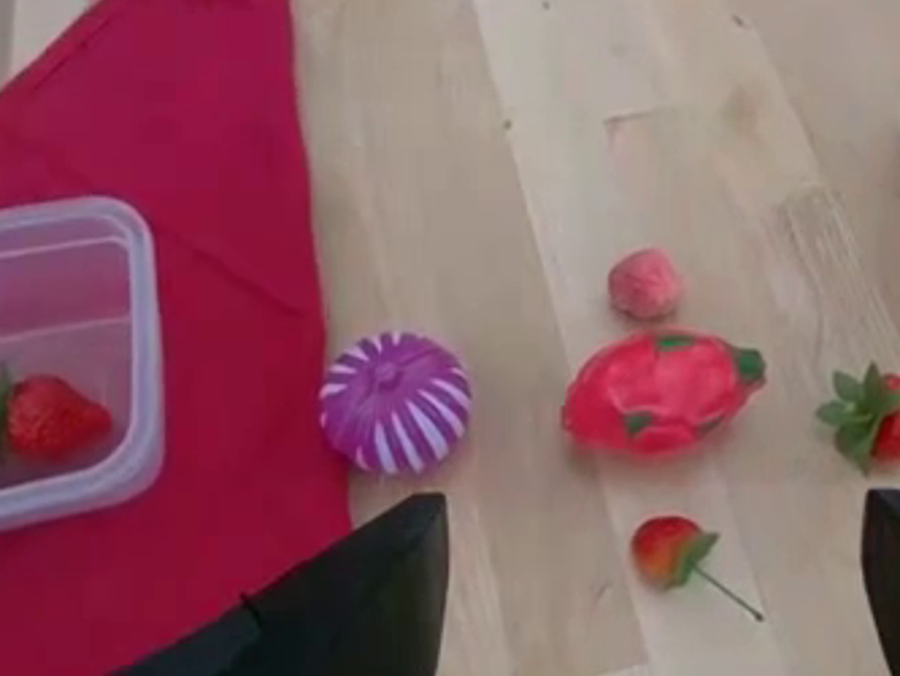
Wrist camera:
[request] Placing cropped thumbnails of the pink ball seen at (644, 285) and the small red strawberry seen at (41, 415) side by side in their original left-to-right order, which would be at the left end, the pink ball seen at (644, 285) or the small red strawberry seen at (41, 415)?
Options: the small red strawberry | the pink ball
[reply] the small red strawberry
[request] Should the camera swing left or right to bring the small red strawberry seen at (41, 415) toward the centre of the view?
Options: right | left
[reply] left
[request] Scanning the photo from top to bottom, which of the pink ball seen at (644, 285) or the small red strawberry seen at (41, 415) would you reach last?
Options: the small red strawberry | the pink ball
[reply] the small red strawberry
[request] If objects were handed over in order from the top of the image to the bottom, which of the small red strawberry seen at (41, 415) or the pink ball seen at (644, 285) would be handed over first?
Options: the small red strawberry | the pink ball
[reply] the pink ball
